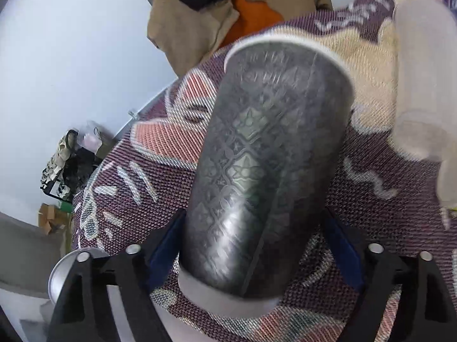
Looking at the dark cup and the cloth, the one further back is the cloth.
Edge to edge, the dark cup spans 62 mm.
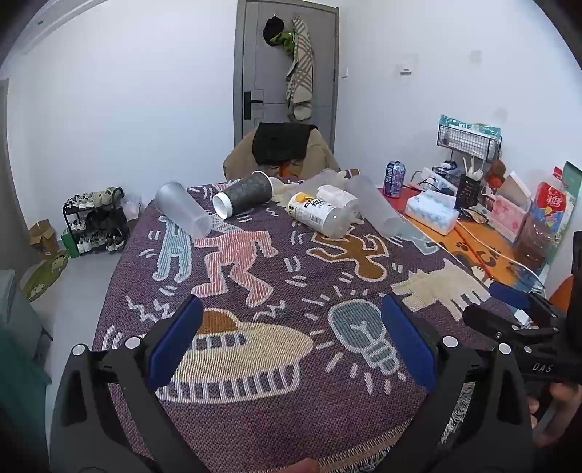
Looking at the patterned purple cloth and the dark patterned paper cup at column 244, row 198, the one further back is the dark patterned paper cup.
